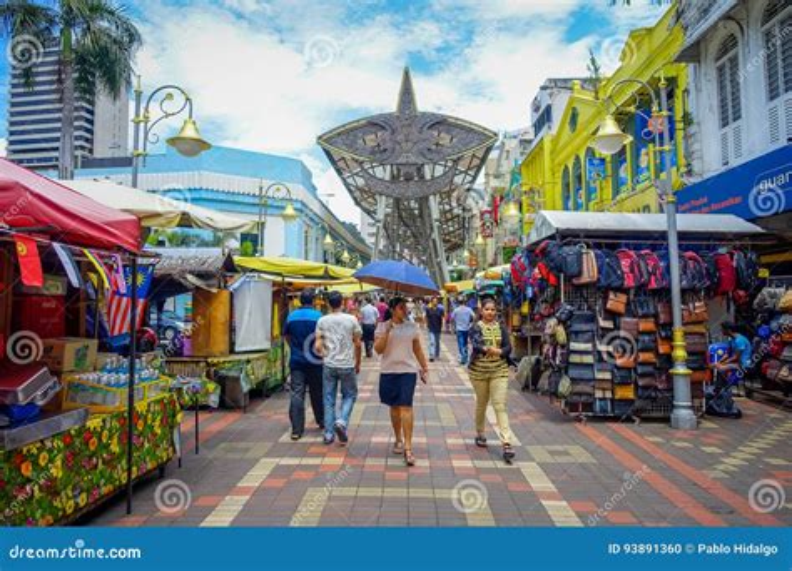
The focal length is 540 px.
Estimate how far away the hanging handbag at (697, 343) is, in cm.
770.3
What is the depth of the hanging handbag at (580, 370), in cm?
752.3
